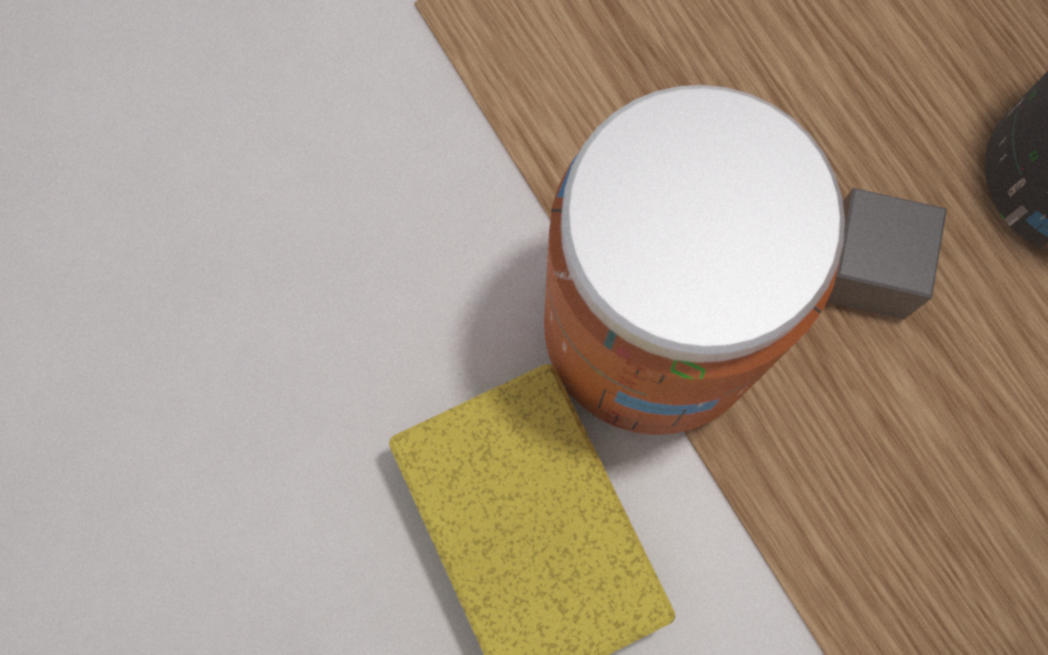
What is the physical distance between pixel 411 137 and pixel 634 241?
7.14 inches

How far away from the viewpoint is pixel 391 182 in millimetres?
479

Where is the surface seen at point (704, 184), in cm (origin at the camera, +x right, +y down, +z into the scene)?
(4.9, -3.9, 33.0)

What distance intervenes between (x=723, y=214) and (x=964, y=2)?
0.757 feet

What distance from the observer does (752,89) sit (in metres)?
0.484

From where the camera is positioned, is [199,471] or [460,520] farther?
[199,471]

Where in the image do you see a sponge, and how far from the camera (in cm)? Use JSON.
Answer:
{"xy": [530, 523], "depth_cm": 42.0}

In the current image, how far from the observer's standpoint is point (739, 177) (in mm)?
331

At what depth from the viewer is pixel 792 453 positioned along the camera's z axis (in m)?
0.451

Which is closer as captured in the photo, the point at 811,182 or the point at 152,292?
the point at 811,182

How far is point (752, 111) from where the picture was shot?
1.099 ft

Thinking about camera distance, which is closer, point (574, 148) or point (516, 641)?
point (516, 641)

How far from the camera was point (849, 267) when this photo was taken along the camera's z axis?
43.2 cm

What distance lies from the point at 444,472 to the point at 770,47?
21.8 cm

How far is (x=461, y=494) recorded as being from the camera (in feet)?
1.387

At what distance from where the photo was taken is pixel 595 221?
328mm

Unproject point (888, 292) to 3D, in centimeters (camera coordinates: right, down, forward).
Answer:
(13.2, -1.3, 43.5)

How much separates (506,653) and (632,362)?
12.9 cm
